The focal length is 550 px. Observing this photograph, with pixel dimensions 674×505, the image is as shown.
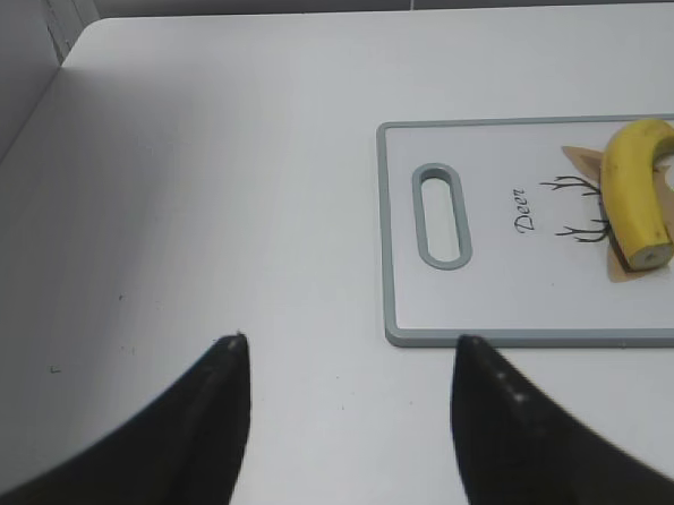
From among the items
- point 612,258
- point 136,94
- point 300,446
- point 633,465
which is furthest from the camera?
point 136,94

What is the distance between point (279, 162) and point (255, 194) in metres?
0.043

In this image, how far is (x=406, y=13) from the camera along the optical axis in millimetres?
653

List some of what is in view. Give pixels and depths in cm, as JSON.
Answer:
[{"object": "cutting board", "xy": [495, 282], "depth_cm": 40.8}]

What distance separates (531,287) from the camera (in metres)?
0.403

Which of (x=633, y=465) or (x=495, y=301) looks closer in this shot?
(x=633, y=465)

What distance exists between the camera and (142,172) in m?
0.507

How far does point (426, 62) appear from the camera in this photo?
23.13 inches

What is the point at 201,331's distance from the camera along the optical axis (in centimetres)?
40.2

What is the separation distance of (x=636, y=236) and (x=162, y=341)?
340mm

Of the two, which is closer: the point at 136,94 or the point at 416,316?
the point at 416,316

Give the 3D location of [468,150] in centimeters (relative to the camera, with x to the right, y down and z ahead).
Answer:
(11.8, -9.2, 49.5)

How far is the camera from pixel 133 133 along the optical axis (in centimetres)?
54.1

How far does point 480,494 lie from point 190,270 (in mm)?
363

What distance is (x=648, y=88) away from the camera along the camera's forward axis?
1.776 feet

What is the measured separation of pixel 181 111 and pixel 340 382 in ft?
1.098

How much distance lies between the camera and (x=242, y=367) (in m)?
0.112

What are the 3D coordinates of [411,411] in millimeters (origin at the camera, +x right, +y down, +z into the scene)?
(47, 101, 358)
